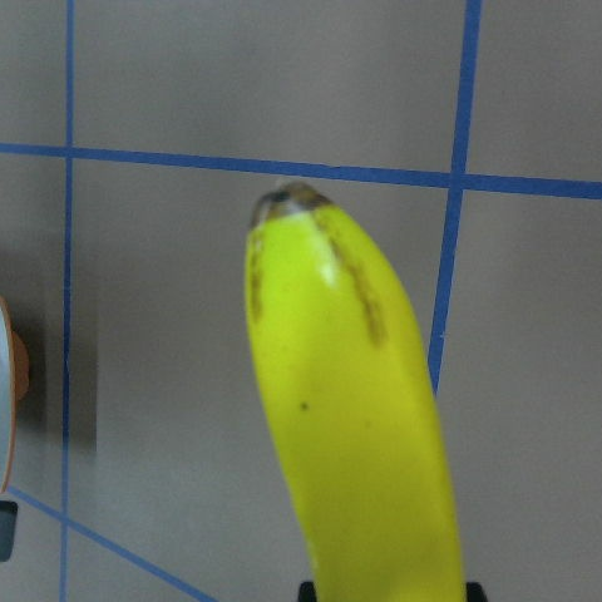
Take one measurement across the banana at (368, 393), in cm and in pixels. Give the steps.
Real size ≈ 3.5 cm
Edge pixels: (266, 415), (429, 381)
Size in pixels = √((429 - 266)² + (415 - 381)²) = 167 px
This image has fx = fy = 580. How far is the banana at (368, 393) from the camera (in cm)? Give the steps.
Depth = focal length · real size / size in pixels = 580 · 3.5 / 167 = 12.2 cm
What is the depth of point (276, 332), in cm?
11.4
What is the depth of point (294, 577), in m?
0.488
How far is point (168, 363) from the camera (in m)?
0.536
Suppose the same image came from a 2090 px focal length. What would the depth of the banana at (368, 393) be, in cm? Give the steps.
Depth = focal length · real size / size in pixels = 2090 · 3.5 / 167 = 43.8 cm
